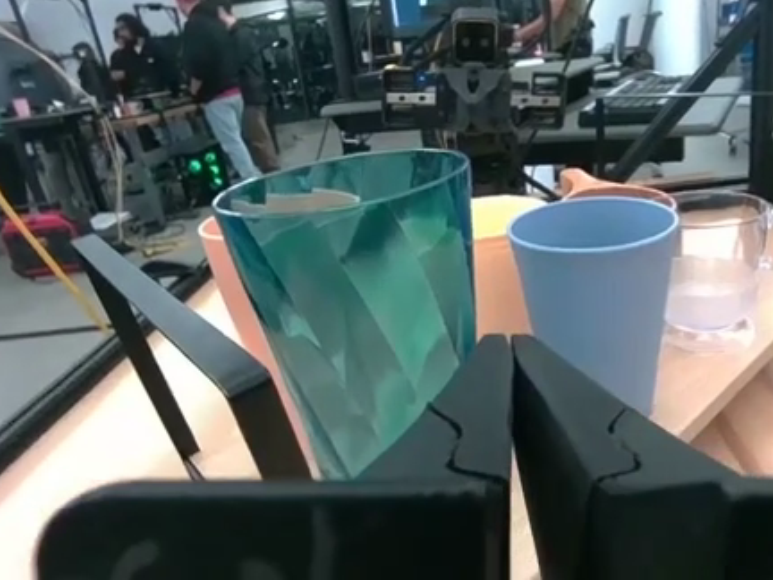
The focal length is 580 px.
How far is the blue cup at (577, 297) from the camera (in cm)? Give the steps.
Actual size ≈ 6.6 cm
Endpoints: (523, 289), (663, 310)
Size in pixels = √((663 - 523)² + (310 - 289)²) = 142 px
Distance from the camera = focal length × actual size / size in pixels = 580 × 6.6 / 142 = 27.0 cm
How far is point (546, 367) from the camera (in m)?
0.09
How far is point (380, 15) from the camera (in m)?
1.21
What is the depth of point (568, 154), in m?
1.02
